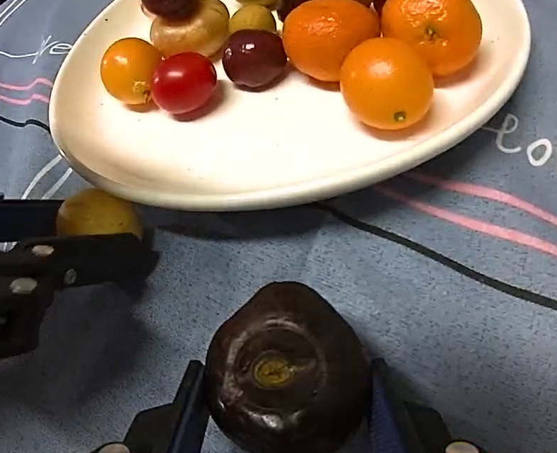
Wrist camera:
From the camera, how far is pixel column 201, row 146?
0.199 m
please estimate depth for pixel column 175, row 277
0.172 m
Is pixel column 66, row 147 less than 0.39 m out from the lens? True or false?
true
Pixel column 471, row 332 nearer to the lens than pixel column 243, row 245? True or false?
true
